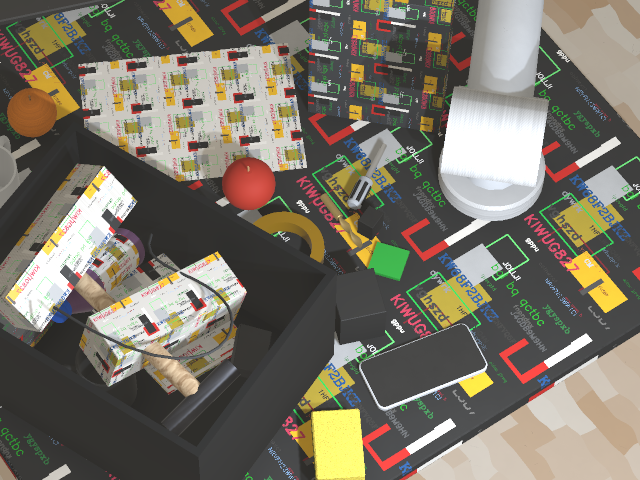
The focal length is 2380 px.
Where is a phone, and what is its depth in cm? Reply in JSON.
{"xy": [422, 366], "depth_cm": 310.4}
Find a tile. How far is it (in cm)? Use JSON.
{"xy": [388, 261], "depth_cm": 318.5}
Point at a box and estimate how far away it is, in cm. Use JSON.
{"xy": [162, 317], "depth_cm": 293.0}
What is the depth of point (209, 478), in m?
2.889
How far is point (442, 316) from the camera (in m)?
3.151
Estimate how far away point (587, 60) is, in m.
4.144
